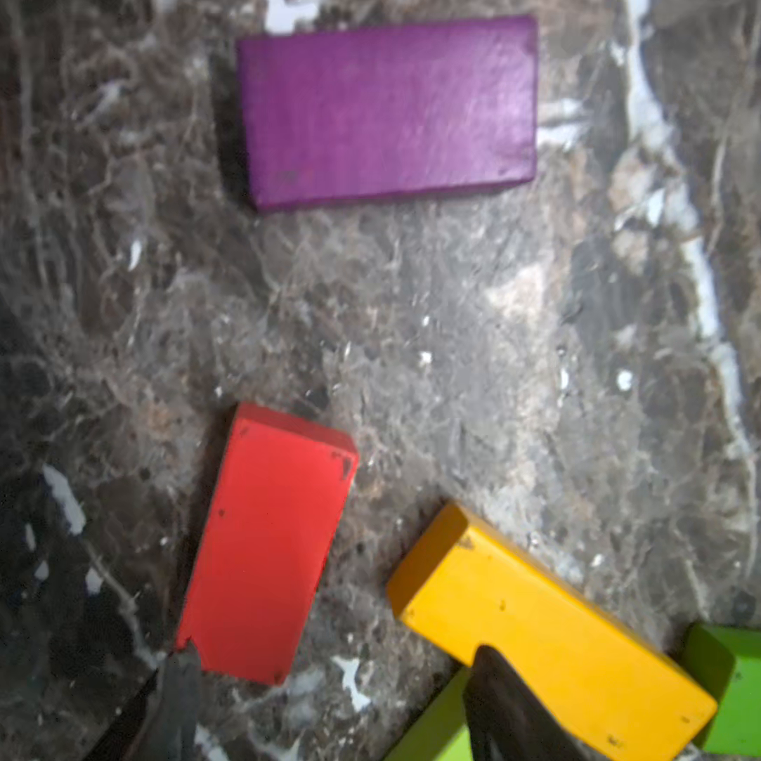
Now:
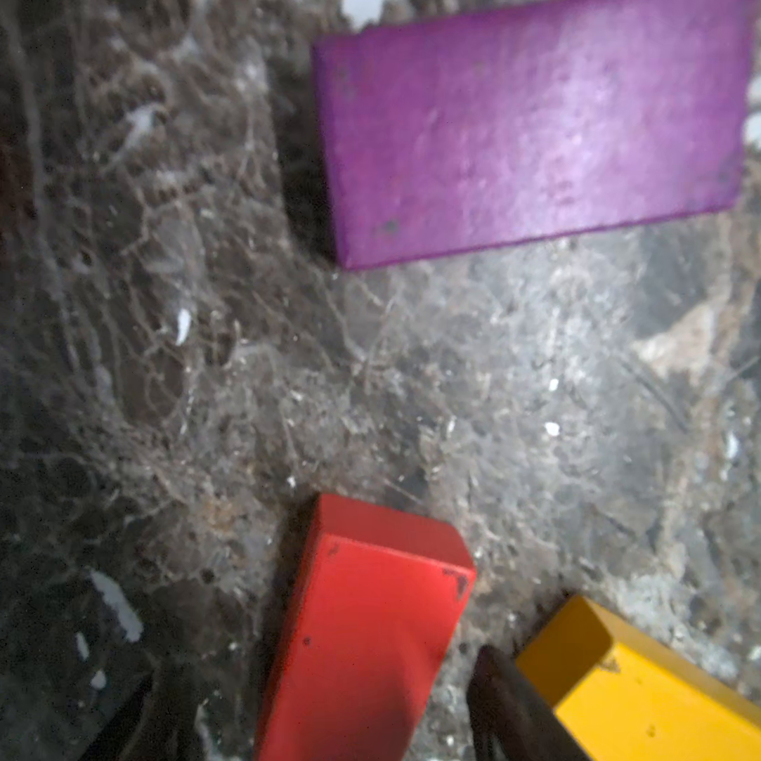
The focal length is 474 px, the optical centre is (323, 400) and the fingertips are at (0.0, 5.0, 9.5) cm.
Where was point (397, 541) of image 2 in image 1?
[297, 428]
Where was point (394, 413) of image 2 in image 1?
[302, 337]
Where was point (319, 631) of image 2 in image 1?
[231, 504]
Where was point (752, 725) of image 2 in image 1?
[579, 603]
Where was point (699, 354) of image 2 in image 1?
[534, 302]
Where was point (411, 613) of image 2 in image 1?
[306, 491]
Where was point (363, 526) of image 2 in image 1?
[271, 418]
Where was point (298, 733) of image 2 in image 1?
[210, 602]
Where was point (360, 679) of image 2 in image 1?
[265, 552]
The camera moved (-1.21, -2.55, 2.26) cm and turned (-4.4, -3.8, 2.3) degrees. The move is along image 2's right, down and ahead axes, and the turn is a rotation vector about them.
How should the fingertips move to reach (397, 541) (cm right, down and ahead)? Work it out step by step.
Match in image 1: (297, 428)
Lens distortion: small
With the camera's turn undone = (297, 428) rotated by (4.4, 3.8, -2.3) degrees = (329, 392)
Disparity in y = 392 - 541 = -149 px
Pixels from centre = 392 - 400 = -8 px
Depth = (focal length · move down - pixels from centre · move ahead) / disparity = (474 · (-2.55) - (-8) · 2.26) / (-149) = (-1208.7 - (-18.08)) / (-149) = -1190.62 / (-149) = 8.0 cm
Right of the camera ≈ 1.2 cm
Down from the camera ≈ 2.2 cm
Offset = (right, down, depth) - fingertips = (1.2, 2.2, 8.0) - (0.0, 5.0, 9.5) = (1.2, -2.8, -1.5) cm
Between the fingers? no
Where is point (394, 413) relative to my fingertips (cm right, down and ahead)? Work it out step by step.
Match in image 1: (302, 337)
Lens distortion: small
With the camera's turn undone = (302, 337) rotated by (4.4, 3.8, -2.3) degrees = (330, 300)
Disparity in y = 300 - 413 = -113 px
Pixels from centre = 300 - 400 = -100 px
Depth = (focal length · move down - pixels from centre · move ahead) / disparity = (474 · (-2.55) - (-100) · 2.26) / (-113) = (-1208.7 - (-226)) / (-113) = -982.7 / (-113) = 8.7 cm
Right of the camera = (x - centre x) · depth / focal length = (394 - 323) · 8.7 / 474 = 1.3 cm
Down from the camera = (y - centre y) · depth / focal length = (413 - 400) · 8.7 / 474 = 0.2 cm
Offset = (right, down, depth) - fingertips = (1.3, 0.2, 8.7) - (0.0, 5.0, 9.5) = (1.3, -4.8, -0.8) cm
Between the fingers? no
